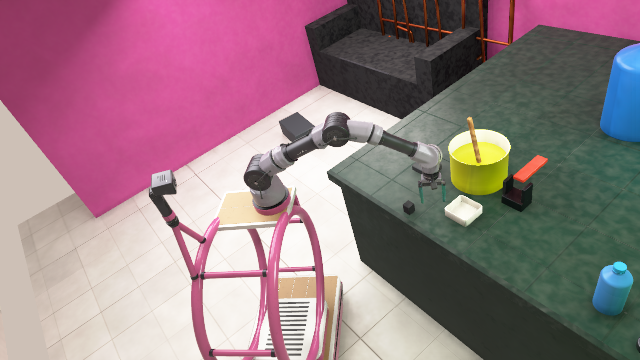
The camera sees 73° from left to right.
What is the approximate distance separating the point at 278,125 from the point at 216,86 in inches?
28.83

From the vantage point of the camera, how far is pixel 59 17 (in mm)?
3229

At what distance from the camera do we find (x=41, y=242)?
12.948 feet

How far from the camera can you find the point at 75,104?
3.53m

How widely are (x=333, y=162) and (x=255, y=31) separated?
1.54m

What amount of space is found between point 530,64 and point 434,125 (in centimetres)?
83.5

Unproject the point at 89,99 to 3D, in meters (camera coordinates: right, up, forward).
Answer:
(-1.903, 0.664, 3.580)

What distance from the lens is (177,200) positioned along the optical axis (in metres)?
3.94

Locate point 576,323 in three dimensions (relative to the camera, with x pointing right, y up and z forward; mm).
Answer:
(883, -494, 1493)

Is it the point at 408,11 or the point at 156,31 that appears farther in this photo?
the point at 408,11

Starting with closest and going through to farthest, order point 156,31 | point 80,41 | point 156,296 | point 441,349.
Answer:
1. point 441,349
2. point 156,296
3. point 80,41
4. point 156,31

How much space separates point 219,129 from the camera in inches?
174.16

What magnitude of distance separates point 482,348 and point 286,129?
262.0 cm

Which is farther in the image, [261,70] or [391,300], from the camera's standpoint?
[261,70]

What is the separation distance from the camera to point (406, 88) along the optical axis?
12.353 ft

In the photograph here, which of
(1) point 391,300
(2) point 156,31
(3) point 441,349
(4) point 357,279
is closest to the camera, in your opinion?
(3) point 441,349

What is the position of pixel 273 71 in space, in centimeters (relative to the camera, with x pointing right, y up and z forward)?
(-48.5, 113.3, 452.8)

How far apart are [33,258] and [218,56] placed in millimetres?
2436

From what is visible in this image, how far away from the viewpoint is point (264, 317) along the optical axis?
2463mm

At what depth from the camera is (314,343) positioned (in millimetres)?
2250

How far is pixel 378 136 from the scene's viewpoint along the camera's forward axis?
5.491ft

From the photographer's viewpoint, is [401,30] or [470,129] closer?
[470,129]

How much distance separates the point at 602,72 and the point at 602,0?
2.093ft
